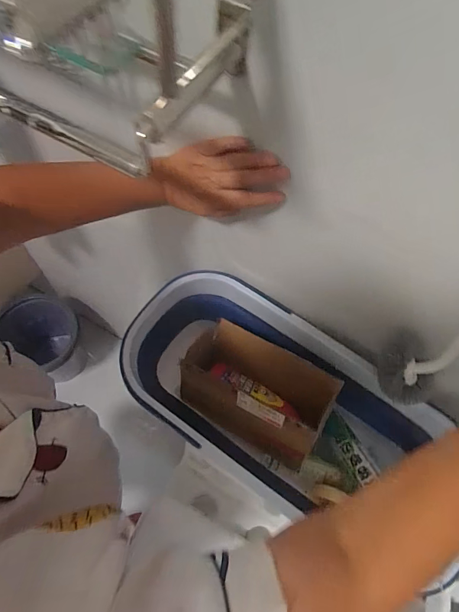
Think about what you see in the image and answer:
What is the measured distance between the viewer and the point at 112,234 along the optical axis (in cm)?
108.3

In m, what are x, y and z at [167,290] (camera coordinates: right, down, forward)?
(-0.100, -0.024, 0.589)

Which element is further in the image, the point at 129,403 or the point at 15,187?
the point at 129,403

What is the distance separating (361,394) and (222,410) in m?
0.260

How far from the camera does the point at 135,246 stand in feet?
3.642

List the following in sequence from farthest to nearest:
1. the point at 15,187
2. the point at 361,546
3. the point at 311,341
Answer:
1. the point at 311,341
2. the point at 15,187
3. the point at 361,546

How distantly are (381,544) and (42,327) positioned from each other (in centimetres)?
117.0

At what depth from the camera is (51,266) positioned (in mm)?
1114

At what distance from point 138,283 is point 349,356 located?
775 mm

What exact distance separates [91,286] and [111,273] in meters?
0.081

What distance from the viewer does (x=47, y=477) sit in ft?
0.878

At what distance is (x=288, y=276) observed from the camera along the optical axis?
0.590 metres

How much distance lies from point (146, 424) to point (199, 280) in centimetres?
70.7

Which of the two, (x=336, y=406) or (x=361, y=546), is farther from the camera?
(x=336, y=406)

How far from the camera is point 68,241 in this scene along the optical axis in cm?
108.5

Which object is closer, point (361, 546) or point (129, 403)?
point (361, 546)

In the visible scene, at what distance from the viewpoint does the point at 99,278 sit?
1.157 m

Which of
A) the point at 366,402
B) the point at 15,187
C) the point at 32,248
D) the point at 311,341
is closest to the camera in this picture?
the point at 15,187

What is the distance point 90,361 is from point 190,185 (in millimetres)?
1007

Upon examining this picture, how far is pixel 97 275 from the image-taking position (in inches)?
45.36

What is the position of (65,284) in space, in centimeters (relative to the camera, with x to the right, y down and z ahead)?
(-51.4, -6.8, 115.5)

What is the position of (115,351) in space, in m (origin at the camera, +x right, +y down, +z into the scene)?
(-0.405, 0.160, 1.299)

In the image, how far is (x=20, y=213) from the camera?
0.387m
